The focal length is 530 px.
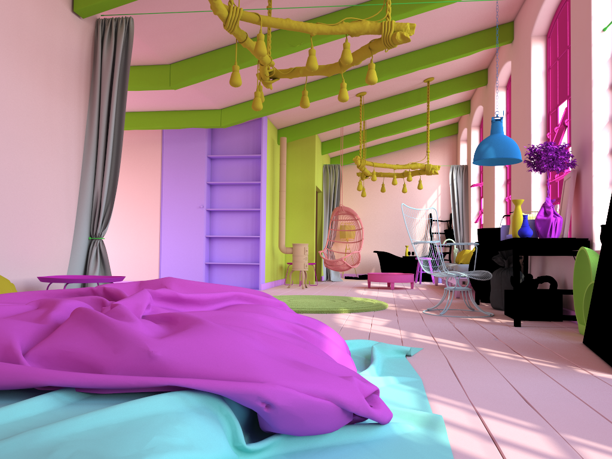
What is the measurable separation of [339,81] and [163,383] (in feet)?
24.1

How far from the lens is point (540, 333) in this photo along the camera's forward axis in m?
4.46

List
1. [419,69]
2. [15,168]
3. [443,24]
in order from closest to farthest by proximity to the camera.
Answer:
1. [15,168]
2. [443,24]
3. [419,69]

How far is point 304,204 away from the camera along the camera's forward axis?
36.9 feet

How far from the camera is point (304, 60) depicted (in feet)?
24.2

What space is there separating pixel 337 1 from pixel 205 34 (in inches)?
60.3

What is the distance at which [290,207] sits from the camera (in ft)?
37.0

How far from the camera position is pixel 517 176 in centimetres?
757

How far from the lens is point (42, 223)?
13.5 ft

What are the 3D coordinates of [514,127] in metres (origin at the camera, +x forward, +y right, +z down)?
(7.77, 3.05, -1.58)

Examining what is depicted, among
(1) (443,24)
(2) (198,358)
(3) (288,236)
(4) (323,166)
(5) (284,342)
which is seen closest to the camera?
(2) (198,358)

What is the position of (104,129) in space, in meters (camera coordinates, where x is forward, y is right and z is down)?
(4.67, -1.78, -0.94)

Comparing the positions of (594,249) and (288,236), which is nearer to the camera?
(594,249)

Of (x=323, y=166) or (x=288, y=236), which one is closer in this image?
(x=288, y=236)

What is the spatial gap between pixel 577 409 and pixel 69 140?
4134 mm

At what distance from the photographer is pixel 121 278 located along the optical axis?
12.6 ft

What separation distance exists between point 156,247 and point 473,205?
268 inches

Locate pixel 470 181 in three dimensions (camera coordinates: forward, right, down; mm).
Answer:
(11755, 3652, -1190)

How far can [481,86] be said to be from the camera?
9.95m

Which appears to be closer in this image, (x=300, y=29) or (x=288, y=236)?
(x=300, y=29)

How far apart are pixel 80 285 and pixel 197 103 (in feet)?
14.4

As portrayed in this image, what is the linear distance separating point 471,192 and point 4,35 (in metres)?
9.90

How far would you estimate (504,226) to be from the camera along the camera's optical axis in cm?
603
